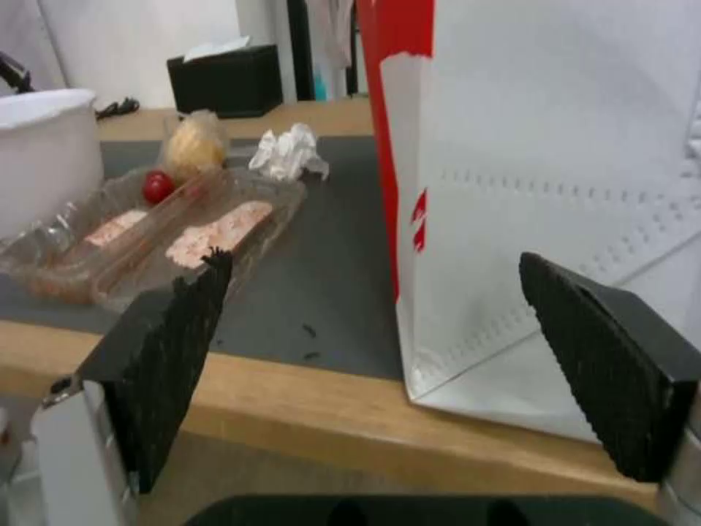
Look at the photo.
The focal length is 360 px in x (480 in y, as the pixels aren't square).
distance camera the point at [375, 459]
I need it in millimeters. About 189 mm.
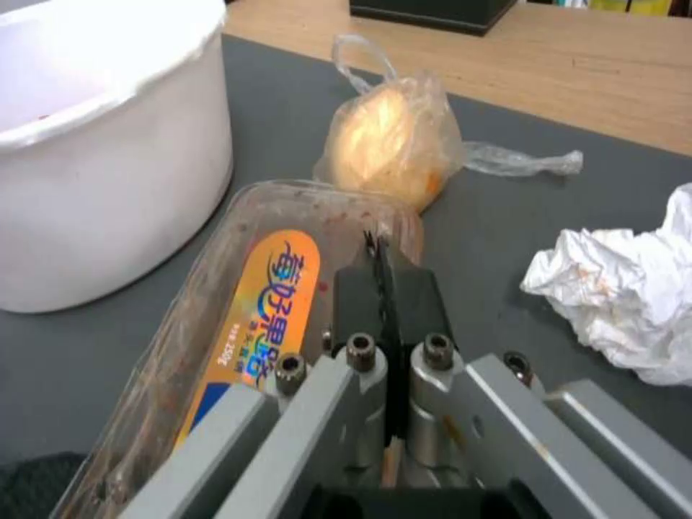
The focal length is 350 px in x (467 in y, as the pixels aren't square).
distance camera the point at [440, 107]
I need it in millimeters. About 216 mm.
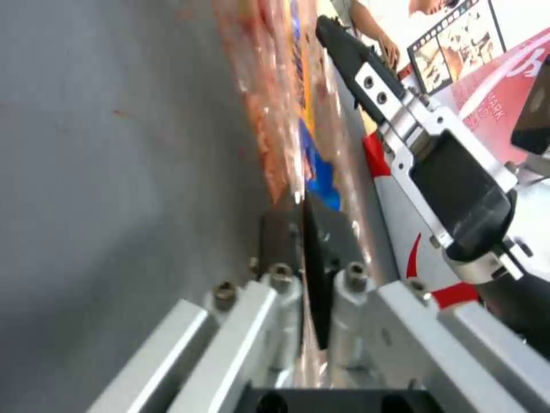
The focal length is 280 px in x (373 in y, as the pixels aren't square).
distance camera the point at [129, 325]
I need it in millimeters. About 95 mm.
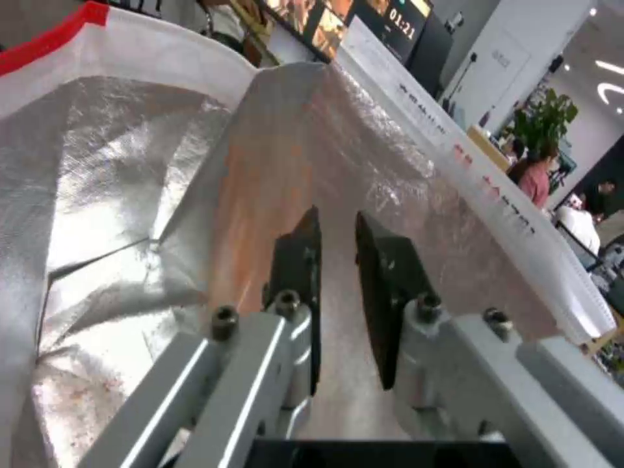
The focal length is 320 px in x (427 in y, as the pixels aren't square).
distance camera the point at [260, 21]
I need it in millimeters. About 1398 mm.
